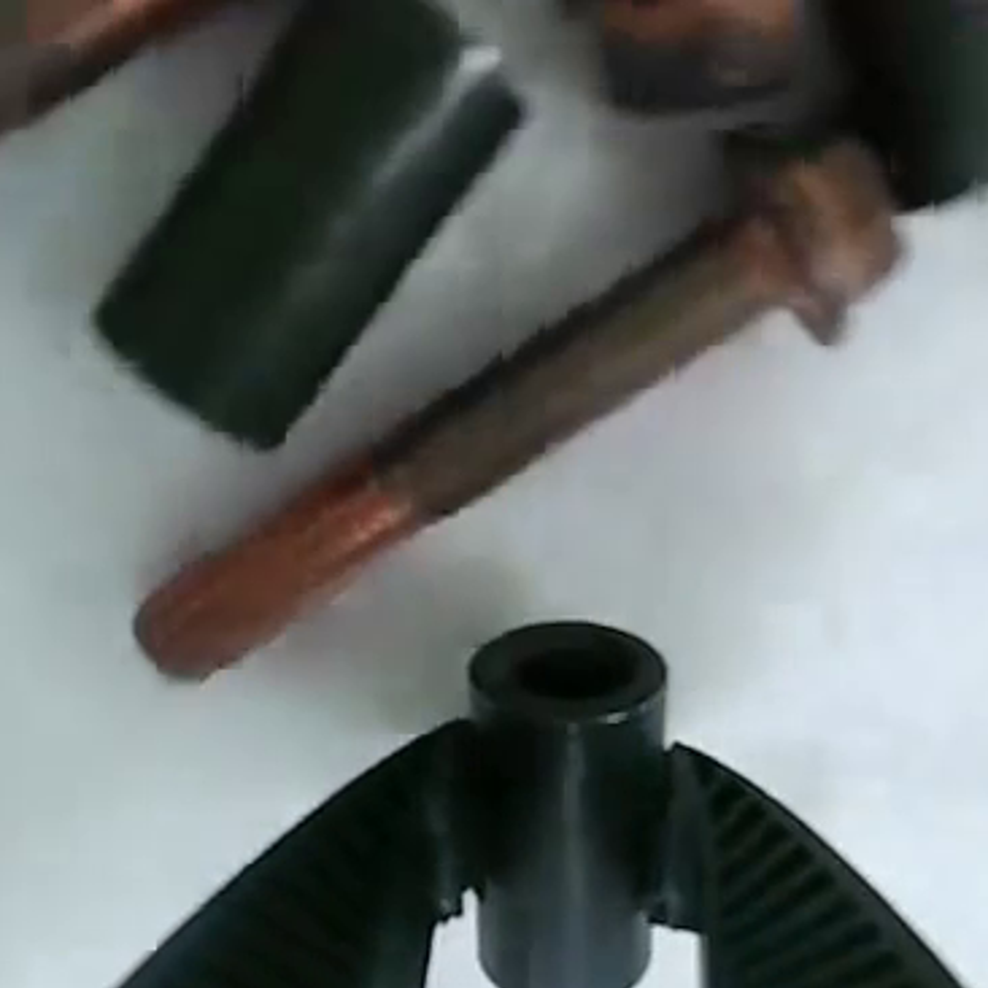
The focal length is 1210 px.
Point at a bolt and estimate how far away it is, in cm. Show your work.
Location: (813, 241)
Endpoints: (187, 676), (887, 194)
Apparent span = sqrt((887 - 187)^2 + (676 - 194)^2) = 850 px
Actual span ≈ 7.9 cm
Depth = focal length * actual span / apparent span = 1210 * 7.9 / 850 = 11.2 cm
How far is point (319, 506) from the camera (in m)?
0.114
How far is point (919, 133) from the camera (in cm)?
10.4
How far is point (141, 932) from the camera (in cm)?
12.7
